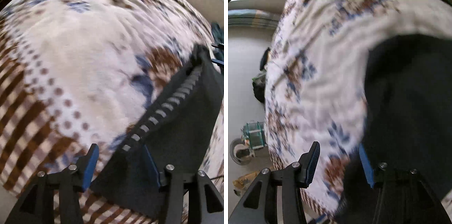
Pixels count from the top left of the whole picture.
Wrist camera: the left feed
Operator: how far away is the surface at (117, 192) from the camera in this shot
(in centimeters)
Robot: The surface at (117, 192) sits about 14.9 cm away.
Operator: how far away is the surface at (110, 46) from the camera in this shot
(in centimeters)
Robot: The surface at (110, 46) sits about 17.9 cm away.
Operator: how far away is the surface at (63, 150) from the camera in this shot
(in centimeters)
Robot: The surface at (63, 150) sits about 13.8 cm away.
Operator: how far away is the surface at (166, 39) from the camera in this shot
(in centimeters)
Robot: The surface at (166, 39) sits about 23.3 cm away.
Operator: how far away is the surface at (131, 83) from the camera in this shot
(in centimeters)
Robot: The surface at (131, 83) sits about 18.4 cm away.
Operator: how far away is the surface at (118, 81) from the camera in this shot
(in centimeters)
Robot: The surface at (118, 81) sits about 17.8 cm away.
